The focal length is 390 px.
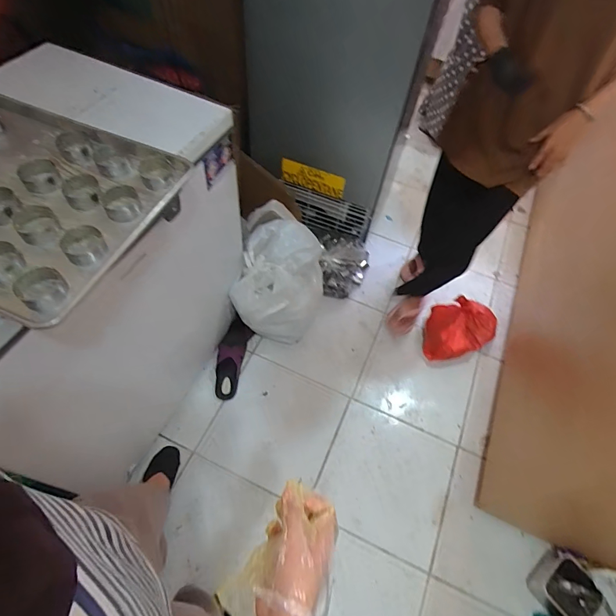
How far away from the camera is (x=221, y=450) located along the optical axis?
4.096 feet

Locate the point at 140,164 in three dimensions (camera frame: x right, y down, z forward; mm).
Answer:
(-319, -274, 739)

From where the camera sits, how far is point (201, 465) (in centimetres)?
122.0

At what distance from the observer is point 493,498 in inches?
46.78

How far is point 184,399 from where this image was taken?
1.316m

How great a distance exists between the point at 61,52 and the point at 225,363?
0.956 metres

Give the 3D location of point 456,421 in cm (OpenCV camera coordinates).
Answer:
(51.8, 39.5, 135.3)

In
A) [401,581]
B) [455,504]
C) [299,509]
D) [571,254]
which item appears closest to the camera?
[299,509]

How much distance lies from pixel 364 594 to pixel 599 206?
1.361 metres

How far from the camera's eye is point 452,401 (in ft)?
4.552

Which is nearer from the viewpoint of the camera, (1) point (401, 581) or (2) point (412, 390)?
(1) point (401, 581)

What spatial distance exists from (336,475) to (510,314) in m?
0.976

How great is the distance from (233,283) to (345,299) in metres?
0.516

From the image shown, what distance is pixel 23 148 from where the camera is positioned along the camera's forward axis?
0.746 meters

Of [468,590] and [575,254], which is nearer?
[468,590]

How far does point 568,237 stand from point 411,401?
815 mm

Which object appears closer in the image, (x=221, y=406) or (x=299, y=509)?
(x=299, y=509)

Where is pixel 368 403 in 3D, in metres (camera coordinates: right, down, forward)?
(0.215, 0.342, 1.388)

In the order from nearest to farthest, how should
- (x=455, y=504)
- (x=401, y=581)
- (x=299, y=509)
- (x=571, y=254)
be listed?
(x=299, y=509) < (x=401, y=581) < (x=455, y=504) < (x=571, y=254)

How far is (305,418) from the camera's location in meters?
1.330

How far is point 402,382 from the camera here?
142.3 cm

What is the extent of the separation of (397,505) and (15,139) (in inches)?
54.05

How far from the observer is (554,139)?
35.51 inches
